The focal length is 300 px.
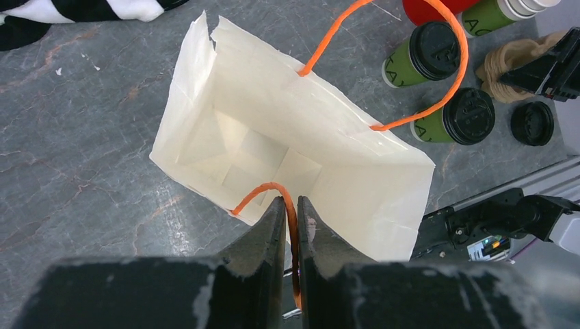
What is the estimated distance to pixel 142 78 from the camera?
0.438 metres

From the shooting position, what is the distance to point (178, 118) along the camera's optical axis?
0.807ft

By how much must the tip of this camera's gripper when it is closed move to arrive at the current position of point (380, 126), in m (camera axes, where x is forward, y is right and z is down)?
(0.106, 0.076, -0.052)

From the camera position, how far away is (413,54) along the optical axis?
439 mm

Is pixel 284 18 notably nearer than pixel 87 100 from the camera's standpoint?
No

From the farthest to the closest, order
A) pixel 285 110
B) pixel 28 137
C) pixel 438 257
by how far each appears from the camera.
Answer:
pixel 438 257 > pixel 28 137 > pixel 285 110

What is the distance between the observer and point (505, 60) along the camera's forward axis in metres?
0.543

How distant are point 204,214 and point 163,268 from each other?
446mm

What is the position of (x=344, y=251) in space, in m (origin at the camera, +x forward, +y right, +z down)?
(0.080, 0.013, 0.023)

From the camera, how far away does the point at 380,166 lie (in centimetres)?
30.2

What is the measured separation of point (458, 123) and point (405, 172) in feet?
0.767

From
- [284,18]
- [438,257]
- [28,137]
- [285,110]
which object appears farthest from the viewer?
[438,257]

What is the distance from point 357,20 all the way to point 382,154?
35.9cm

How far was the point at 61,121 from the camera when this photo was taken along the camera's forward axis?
1.341 ft

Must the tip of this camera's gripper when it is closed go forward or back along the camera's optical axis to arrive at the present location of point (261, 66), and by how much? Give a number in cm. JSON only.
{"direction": "forward", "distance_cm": 10.6}

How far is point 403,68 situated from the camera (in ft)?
1.563

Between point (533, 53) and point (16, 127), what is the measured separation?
858mm

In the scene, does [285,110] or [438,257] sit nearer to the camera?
[285,110]

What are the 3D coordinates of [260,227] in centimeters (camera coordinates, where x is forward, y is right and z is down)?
(10.2, -1.2, 2.1)

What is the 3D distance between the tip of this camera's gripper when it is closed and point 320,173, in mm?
335

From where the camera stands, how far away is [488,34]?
24.21 inches

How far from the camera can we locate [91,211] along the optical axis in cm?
41.6

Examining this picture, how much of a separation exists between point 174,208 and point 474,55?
2.108ft

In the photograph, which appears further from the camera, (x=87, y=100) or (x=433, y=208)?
(x=433, y=208)

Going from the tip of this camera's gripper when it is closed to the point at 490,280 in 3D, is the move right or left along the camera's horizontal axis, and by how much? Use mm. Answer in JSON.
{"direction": "right", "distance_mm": 23}

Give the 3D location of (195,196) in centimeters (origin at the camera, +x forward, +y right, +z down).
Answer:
(45.4, -15.3, 4.7)

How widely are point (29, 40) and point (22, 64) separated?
0.108ft
